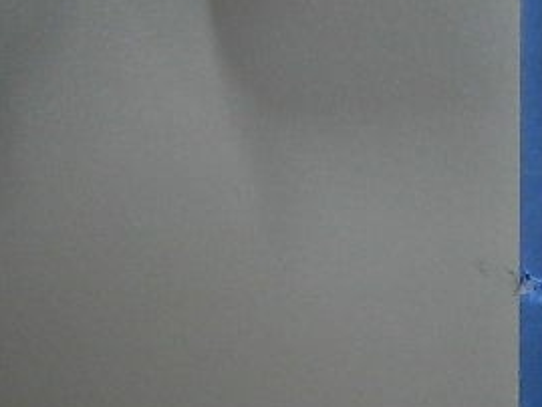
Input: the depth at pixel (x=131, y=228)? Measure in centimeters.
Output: 35.2
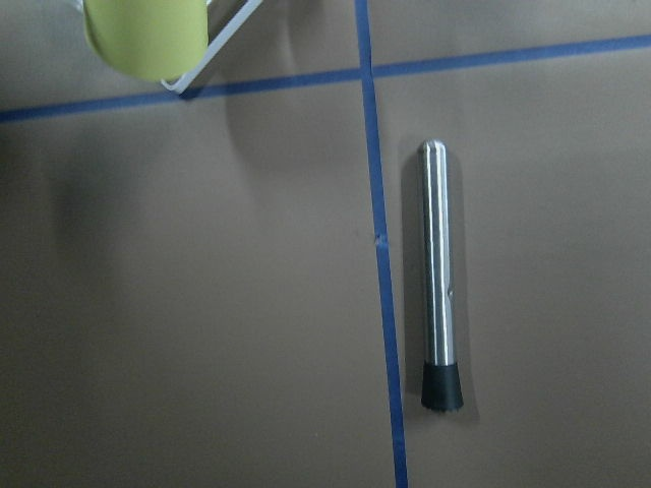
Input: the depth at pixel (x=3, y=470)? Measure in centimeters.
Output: 41.5
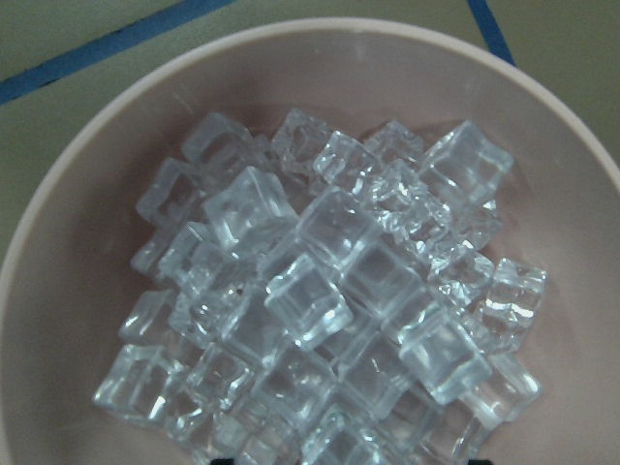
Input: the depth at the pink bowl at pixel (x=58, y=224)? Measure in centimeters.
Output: 13.2
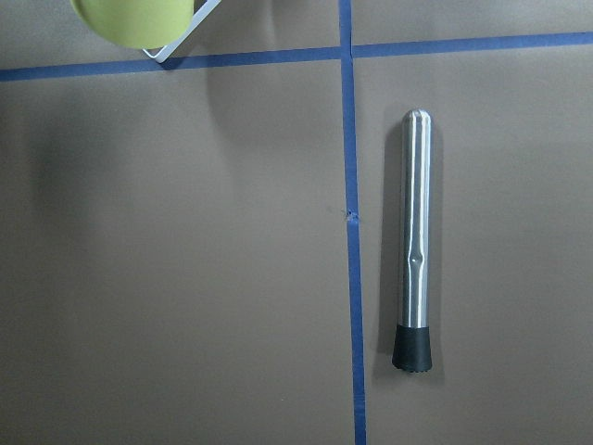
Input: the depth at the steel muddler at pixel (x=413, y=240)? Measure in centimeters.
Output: 34.1
